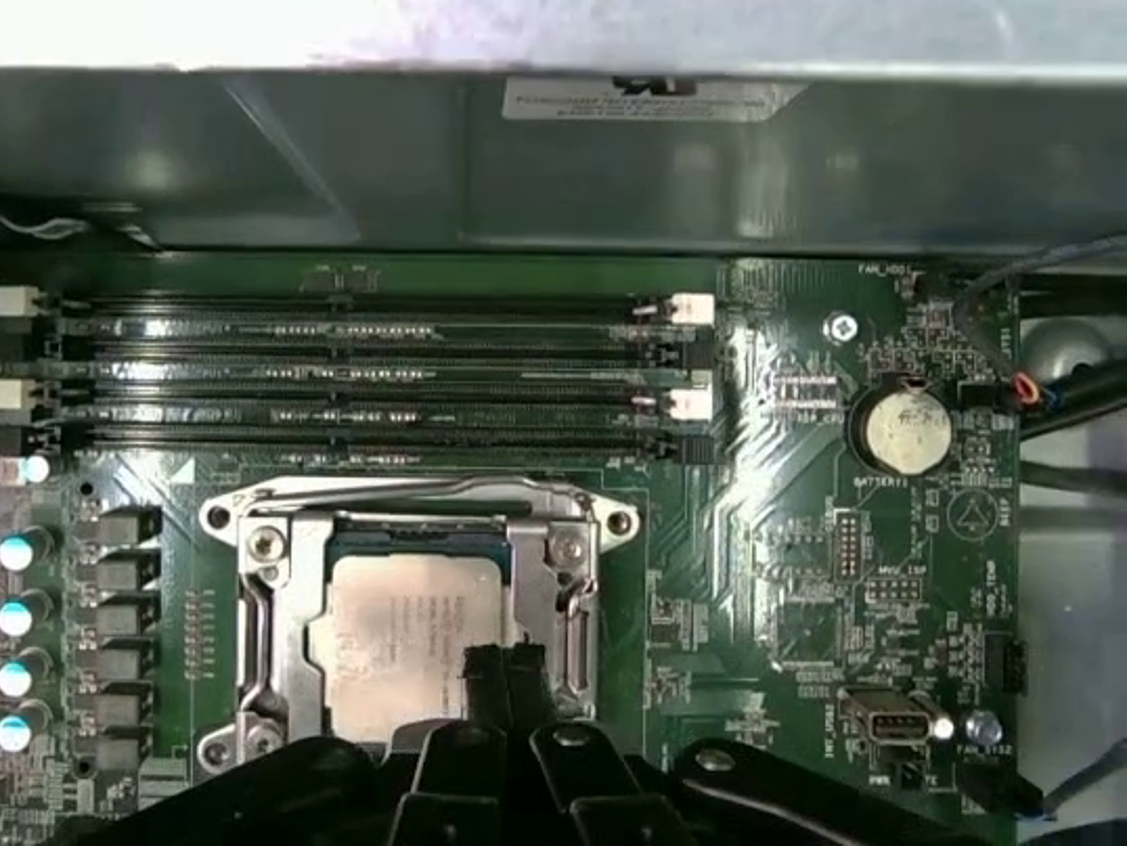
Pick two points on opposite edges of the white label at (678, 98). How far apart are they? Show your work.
Physical size ≈ 3.1 cm
Endpoints: (505, 96), (790, 100)
Size in the image = √((790 - 505)² + (100 - 96)²) = 285 px
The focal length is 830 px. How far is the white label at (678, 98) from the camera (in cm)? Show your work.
Distance = focal length · physical size / size in the image = 830 · 3.1 / 285 = 9.0 cm
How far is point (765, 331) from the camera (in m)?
0.199
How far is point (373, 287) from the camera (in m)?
0.197
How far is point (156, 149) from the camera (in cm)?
12.2
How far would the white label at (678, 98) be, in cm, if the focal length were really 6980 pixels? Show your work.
Distance = focal length · physical size / size in the image = 6980 · 3.1 / 285 = 75.9 cm
